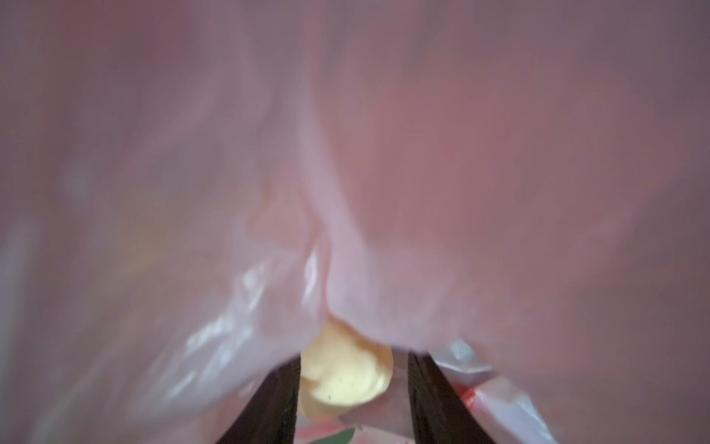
depth at the surface at [427, 370]: 74 millimeters
sensor-to-surface at [261, 386] distance: 72 millimeters
the surface at [265, 383] camera range: 72 millimeters
depth to the surface at [415, 363]: 78 millimeters
the surface at [449, 416] distance to camera: 59 millimeters
camera depth of the surface at [290, 396]: 69 millimeters
